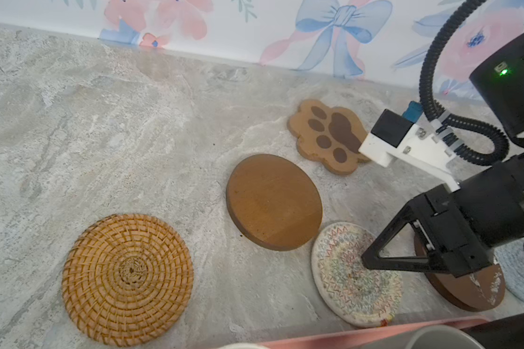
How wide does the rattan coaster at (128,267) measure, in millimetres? 105 mm, roughly.
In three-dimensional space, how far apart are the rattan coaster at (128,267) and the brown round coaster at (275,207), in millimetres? Around 159 mm, point to point.
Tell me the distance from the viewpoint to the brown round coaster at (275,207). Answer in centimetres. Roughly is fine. I'd say 34 cm.
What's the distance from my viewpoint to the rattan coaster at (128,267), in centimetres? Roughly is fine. 27 cm from the camera.
